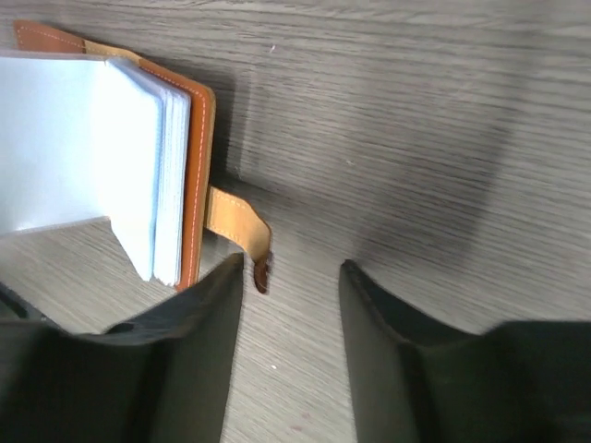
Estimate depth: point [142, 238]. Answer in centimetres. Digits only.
15.9
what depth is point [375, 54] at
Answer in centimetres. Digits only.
12.1
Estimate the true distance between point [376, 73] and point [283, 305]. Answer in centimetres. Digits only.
11.6
